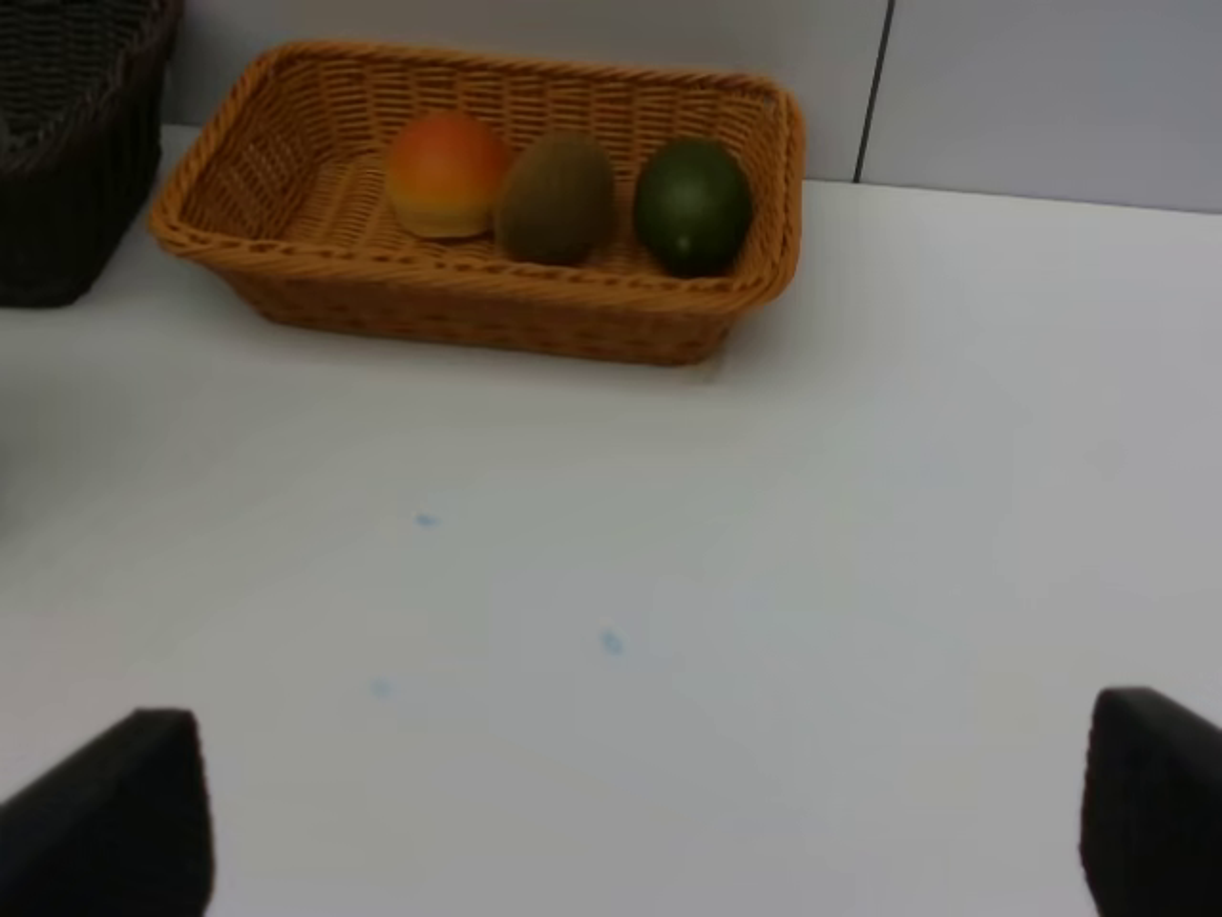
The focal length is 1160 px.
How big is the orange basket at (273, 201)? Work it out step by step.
Physical span: about 29.6 cm
Edge pixels: (172, 176), (800, 227)
Span in the image = sqrt((800 - 172)^2 + (227 - 176)^2) = 630 px
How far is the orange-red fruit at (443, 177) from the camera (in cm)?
59.8
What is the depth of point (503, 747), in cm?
43.0
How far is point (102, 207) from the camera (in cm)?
59.2
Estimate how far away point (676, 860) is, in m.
0.404
